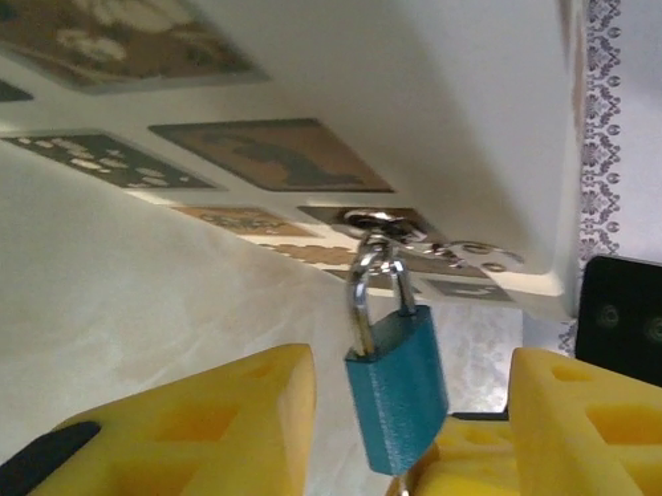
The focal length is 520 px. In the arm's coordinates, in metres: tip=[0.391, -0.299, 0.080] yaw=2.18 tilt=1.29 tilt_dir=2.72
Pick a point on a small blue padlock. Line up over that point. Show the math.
Small blue padlock: pixel (397, 391)
Spot straight below the gripper: (357, 366)
Gap right in the image ~ 0.007 m
Gap up in the image ~ -0.006 m
Image right, in the arm's axes = (cos(yaw), sin(yaw)) = (cos(2.18), sin(2.18)) = (-0.572, 0.820)
Image up, in the arm's axes = (-sin(yaw), cos(yaw)) = (-0.820, -0.572)
Move = gap right * image right + gap up * image up = 0.007 * (-0.572, 0.820) + (-0.006) * (-0.820, -0.572) = (0.001, 0.009) m
Target = tip + move = (0.391, -0.299) + (0.001, 0.009) = (0.392, -0.290) m
Distance to move = sqrt(0.001**2 + 0.009**2) = 0.009 m
Already lined up (within 0.02 m)? 0.009 < 0.02, so yes
